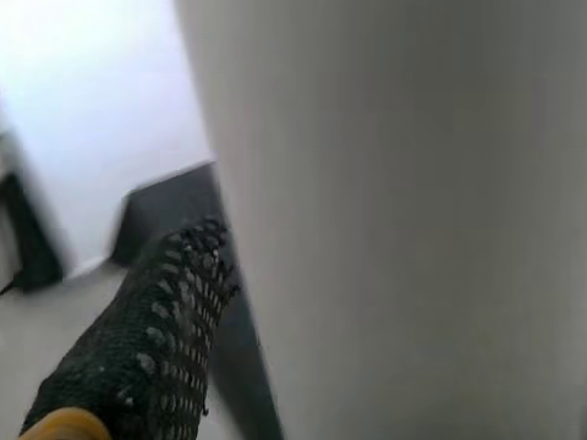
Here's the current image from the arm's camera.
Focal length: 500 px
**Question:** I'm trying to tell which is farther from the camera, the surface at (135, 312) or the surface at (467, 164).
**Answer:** surface at (135, 312)

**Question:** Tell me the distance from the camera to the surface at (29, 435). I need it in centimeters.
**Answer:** 5.4

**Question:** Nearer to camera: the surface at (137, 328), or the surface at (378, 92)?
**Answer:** surface at (378, 92)

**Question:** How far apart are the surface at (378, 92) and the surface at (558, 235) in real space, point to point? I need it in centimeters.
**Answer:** 2.3

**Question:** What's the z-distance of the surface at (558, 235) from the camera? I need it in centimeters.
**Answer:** 4.8

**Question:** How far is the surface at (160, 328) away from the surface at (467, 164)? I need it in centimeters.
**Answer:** 4.3

